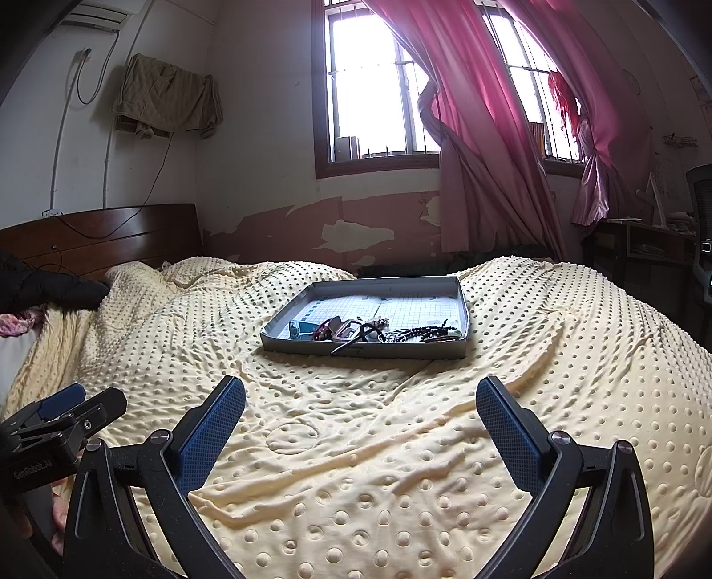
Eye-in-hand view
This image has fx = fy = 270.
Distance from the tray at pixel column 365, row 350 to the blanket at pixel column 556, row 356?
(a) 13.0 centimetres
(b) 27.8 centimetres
b
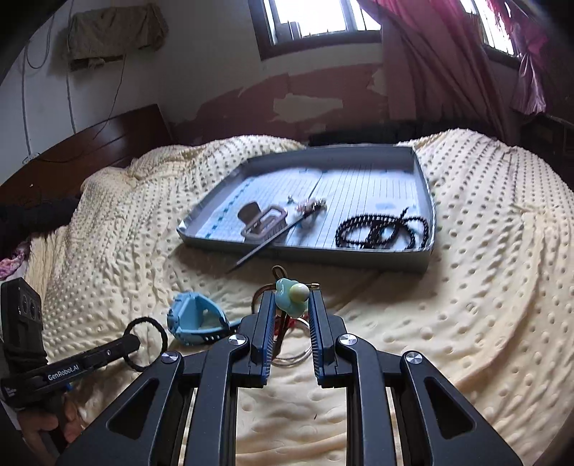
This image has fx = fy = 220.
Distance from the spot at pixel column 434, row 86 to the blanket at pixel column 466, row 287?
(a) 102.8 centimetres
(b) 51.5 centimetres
a
